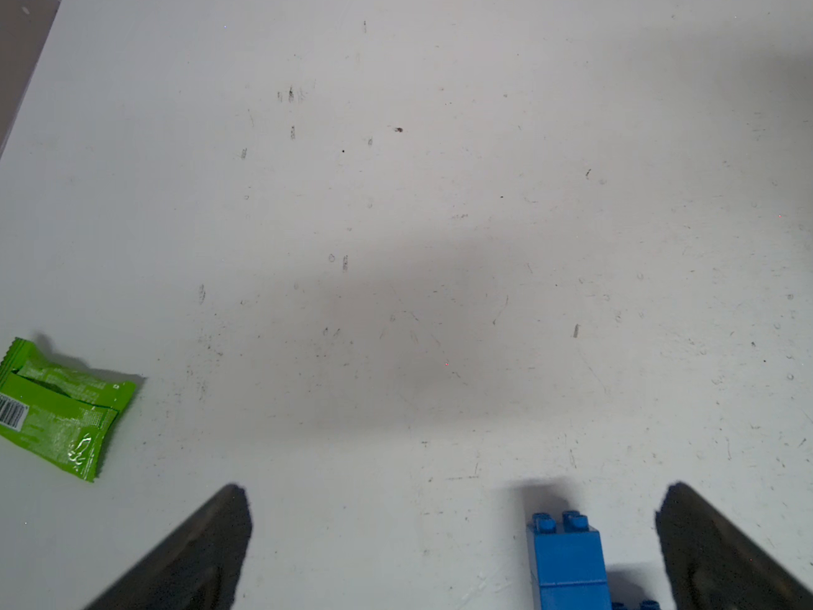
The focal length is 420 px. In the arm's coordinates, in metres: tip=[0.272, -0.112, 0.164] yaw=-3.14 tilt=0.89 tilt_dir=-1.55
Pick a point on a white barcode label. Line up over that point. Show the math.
White barcode label: pixel (8, 412)
Going straight down, the gripper lands at: (456, 480)
Error right in the picture ≈ -0.264 m
Error up in the picture ≈ 0.033 m
Picture right, in the arm's axes = (cos(yaw), sin(yaw)) = (cos(-3.14), sin(-3.14)) = (-1.000, -0.002)
Picture up, in the arm's axes = (-sin(yaw), cos(yaw)) = (0.002, -1.000)
Move = error right * picture right + error up * picture up = -0.264 * (-1.000, -0.002) + 0.033 * (0.002, -1.000) = (0.264, -0.032) m
Goal = tip + move = (0.272, -0.112) + (0.264, -0.032) = (0.536, -0.144) m
Length of the move = sqrt(0.264^2 + (-0.032)^2) = 0.266 m
Lined up to begin with (within 0.02 m)? 0.266 >= 0.02, so no
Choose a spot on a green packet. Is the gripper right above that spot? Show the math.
Green packet: pixel (45, 405)
Going straight down, the gripper lands at: (456, 480)
Error right in the picture ≈ -0.242 m
Error up in the picture ≈ 0.037 m
Picture right, in the arm's axes = (cos(yaw), sin(yaw)) = (cos(-3.14), sin(-3.14)) = (-1.000, -0.002)
Picture up, in the arm's axes = (-sin(yaw), cos(yaw)) = (0.002, -1.000)
Move = error right * picture right + error up * picture up = -0.242 * (-1.000, -0.002) + 0.037 * (0.002, -1.000) = (0.242, -0.037) m
Goal = tip + move = (0.272, -0.112) + (0.242, -0.037) = (0.514, -0.149) m
Length of the move = sqrt(0.242^2 + (-0.037)^2) = 0.245 m
Lined up (within 0.02 m)? 0.245 >= 0.02, so no
